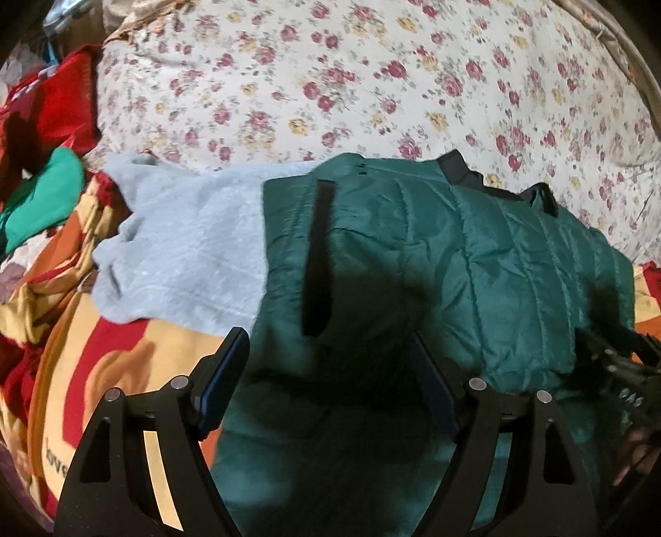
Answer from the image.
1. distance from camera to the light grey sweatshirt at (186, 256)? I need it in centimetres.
Approx. 20.1 cm.
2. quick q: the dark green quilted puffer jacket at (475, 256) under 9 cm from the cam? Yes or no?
No.
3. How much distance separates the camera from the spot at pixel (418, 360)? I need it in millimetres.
Approx. 95 mm.
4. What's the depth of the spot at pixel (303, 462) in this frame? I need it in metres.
Approx. 0.112 m.
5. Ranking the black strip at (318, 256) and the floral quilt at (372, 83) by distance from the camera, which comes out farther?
The floral quilt.
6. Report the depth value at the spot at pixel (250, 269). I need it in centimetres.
Approx. 23.0 cm.
